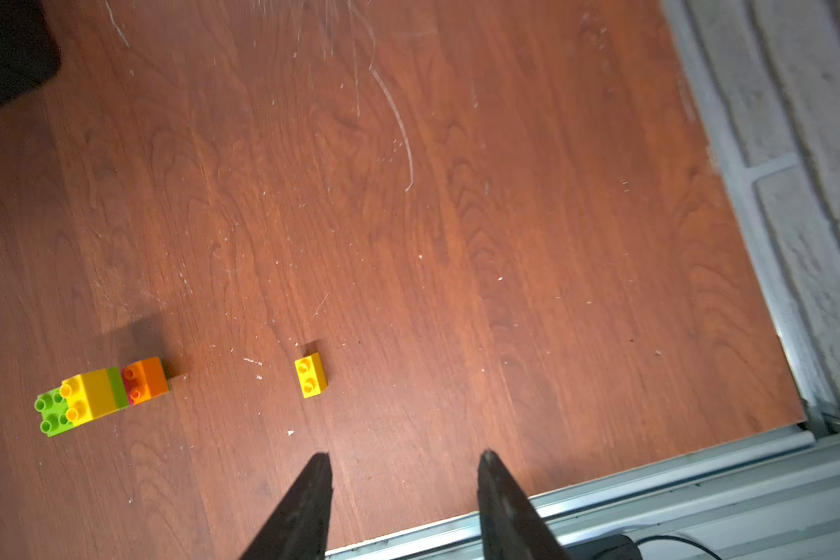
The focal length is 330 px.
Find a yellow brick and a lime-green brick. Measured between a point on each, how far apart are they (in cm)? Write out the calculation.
Yellow brick: at (311, 371), depth ≈ 28.3 cm
Lime-green brick: at (51, 406), depth ≈ 25.4 cm
Offset across the image ≈ 19.5 cm
Depth offset = 28.3 − 25.4 = 2.9 cm
Total distance = √(offset across the image² + depth offset²) = √(19.5² + 2.9²) = 19.7 cm
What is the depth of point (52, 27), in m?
0.337
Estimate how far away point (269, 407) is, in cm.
30.0
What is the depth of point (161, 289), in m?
0.312
